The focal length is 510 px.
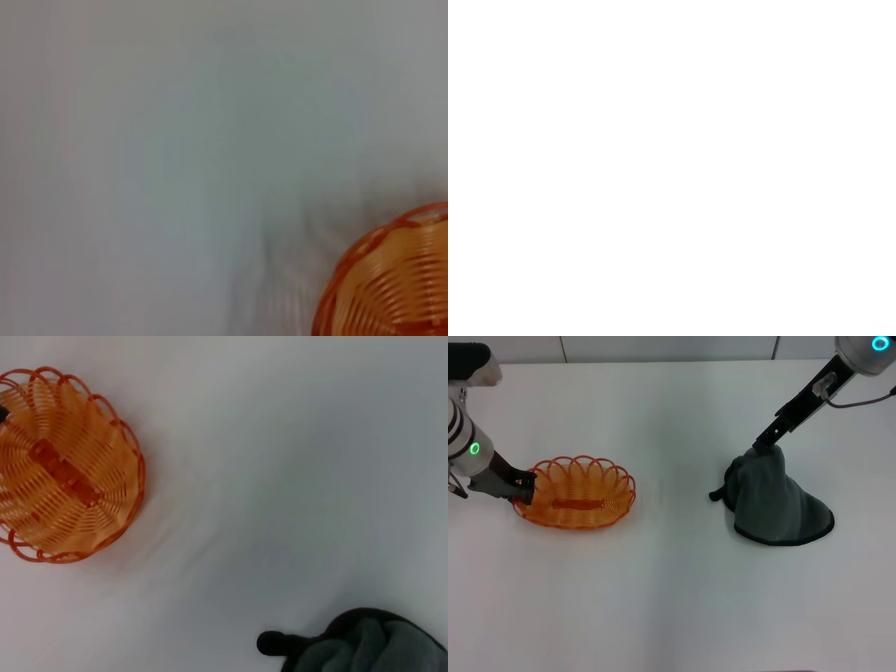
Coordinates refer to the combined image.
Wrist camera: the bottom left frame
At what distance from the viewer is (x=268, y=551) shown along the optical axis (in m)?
0.273

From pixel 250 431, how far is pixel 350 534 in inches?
3.01

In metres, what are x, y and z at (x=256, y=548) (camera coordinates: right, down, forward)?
(0.017, 0.024, 0.273)

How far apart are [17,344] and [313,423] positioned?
202 millimetres

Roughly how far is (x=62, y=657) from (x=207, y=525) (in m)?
0.106

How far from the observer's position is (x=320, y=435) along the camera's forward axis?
0.274 meters

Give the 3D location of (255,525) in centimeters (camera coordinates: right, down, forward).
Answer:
(1.7, 1.1, 27.4)

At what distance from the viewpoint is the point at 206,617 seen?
27.4 centimetres

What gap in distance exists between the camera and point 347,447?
0.273 metres

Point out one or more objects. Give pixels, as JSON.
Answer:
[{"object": "towel", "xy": [366, 659]}, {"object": "basket", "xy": [53, 470]}]

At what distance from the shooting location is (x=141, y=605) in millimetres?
275

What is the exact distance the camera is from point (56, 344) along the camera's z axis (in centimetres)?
32.9

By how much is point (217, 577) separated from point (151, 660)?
0.056 m

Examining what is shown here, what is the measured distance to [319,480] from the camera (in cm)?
27.3

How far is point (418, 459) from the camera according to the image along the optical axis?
27.1cm
